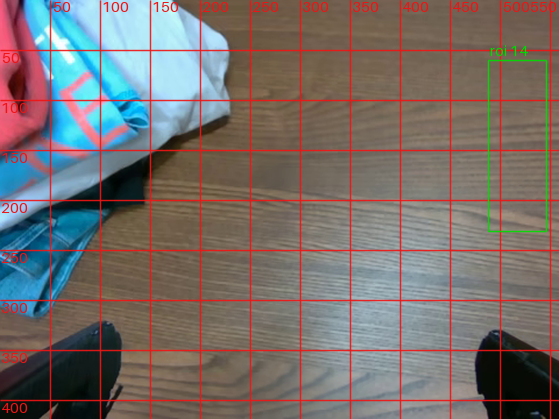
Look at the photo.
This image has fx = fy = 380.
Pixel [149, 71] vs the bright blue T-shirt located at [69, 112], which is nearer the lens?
Comparing pixel [149, 71] and the bright blue T-shirt located at [69, 112], the smaller distance from the camera belongs to the bright blue T-shirt located at [69, 112].
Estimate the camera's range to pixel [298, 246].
The distance between the lens and pixel [298, 246] is 361 mm.
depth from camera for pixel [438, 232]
From the look of it, pixel [438, 232] is 356 mm from the camera.
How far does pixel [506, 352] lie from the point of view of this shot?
The depth at pixel [506, 352] is 81 mm.
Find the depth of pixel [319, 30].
The distance from the camera to pixel [319, 30] is 456 mm.
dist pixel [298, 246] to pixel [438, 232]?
Between pixel [298, 246] and pixel [438, 232], the distance is 135 mm.
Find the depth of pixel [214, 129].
Seen from the camera, pixel [214, 129] lies at a depth of 414 mm.
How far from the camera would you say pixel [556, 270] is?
The distance from the camera to pixel [556, 270] comes out to 335 mm.
